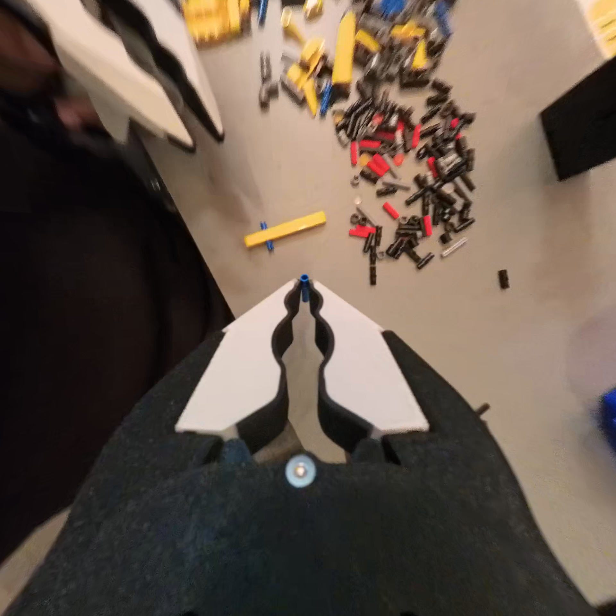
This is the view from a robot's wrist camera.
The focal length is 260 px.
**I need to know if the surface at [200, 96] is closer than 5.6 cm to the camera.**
No.

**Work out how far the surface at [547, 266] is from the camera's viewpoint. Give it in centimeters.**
21

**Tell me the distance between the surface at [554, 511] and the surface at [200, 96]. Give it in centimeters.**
42

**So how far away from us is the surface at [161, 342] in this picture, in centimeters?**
27

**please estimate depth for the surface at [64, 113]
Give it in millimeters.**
182

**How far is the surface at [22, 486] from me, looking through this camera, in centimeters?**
18

